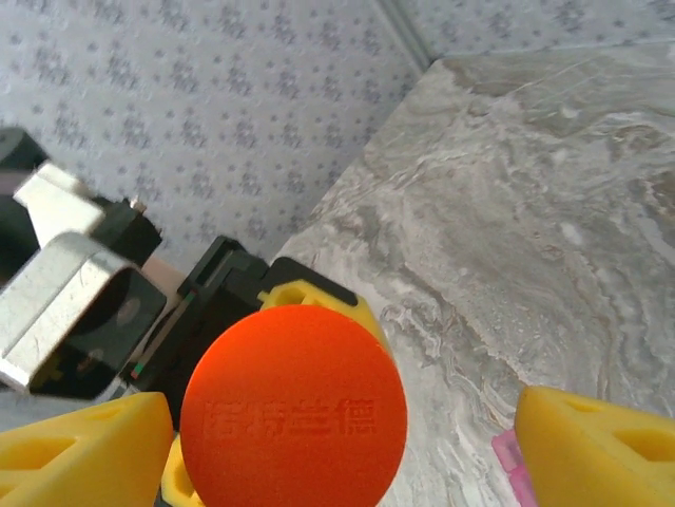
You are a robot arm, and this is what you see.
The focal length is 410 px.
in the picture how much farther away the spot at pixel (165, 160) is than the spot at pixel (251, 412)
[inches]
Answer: 23.0 in
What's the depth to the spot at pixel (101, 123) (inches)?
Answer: 24.1 in
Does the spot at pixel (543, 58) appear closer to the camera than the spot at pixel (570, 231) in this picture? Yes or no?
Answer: no
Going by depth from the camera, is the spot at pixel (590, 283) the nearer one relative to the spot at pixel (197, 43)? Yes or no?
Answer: yes
